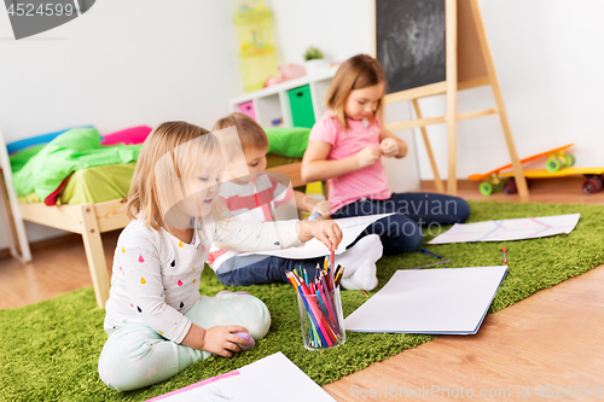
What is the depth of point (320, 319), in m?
0.75
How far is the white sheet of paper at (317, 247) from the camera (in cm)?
106.7
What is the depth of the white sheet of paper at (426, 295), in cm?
85.4
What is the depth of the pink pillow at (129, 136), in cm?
248.0
